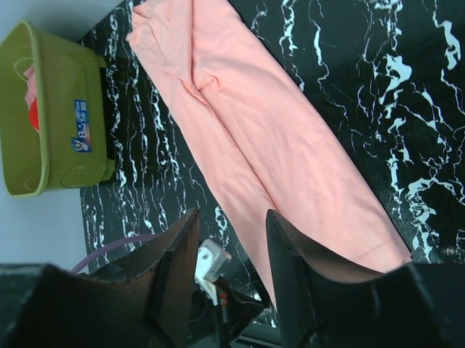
Query: How far must the end effector move forward until its tips are level with the cloth @ x=267, y=154?
Result: 23.3 centimeters
Query: In the left-right direction, how far is the cloth @ x=267, y=154 from the fingers?
Result: Right: 5.2 centimeters
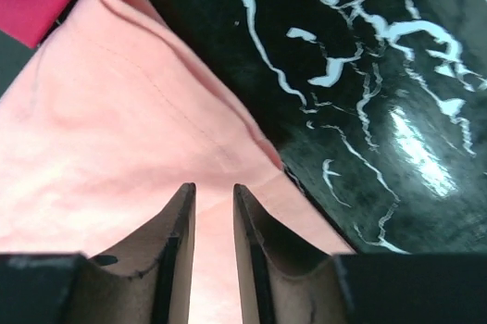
Query: How far must the end effector move forward until its tips are level with the fabric @ x=114, y=118?
Result: 5.8 centimeters
Query: In the left-right direction, how far is the fabric @ x=114, y=118 from the fingers?
Result: Left: 5.5 centimeters
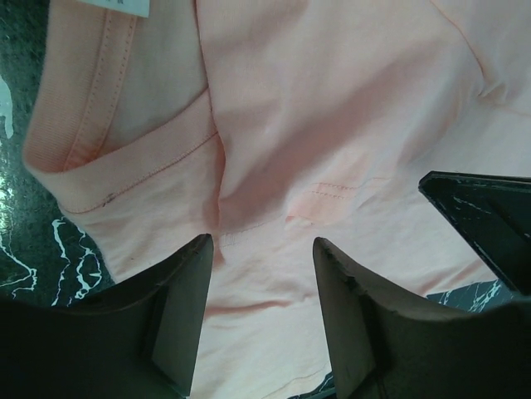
Query: How far must the end effector move forward until its tips are level with the fabric @ x=264, y=125?
Result: 6.1 centimeters
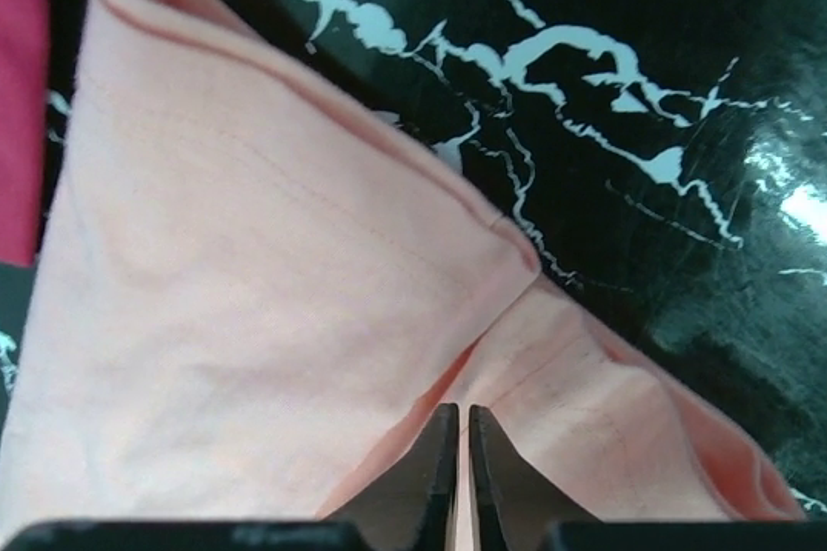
Query: How far must the end effector move forward until its tips are level with the cloth @ x=272, y=280?
Result: 4.2 centimeters
